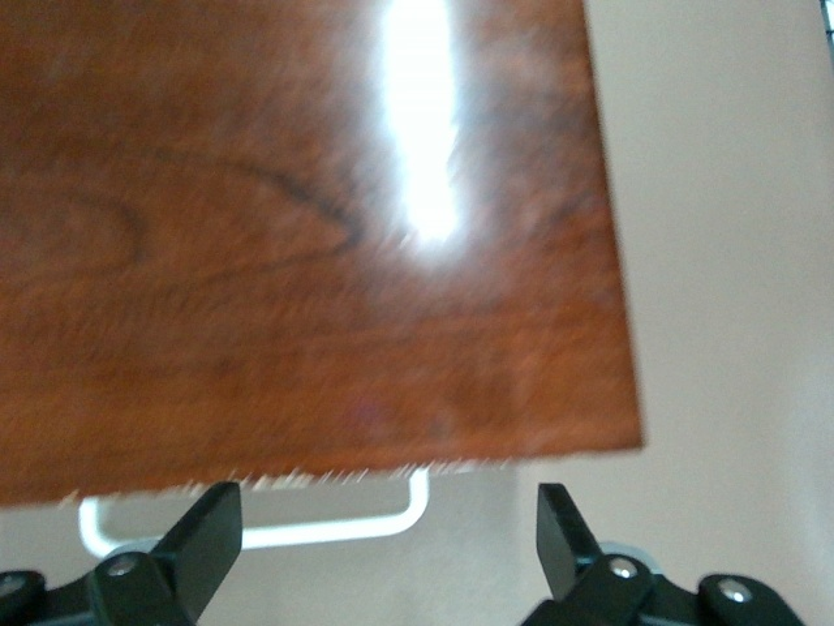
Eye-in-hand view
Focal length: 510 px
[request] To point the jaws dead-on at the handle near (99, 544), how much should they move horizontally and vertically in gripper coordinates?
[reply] left 15.1 centimetres, down 5.9 centimetres
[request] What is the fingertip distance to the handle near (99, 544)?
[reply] ~18.2 centimetres
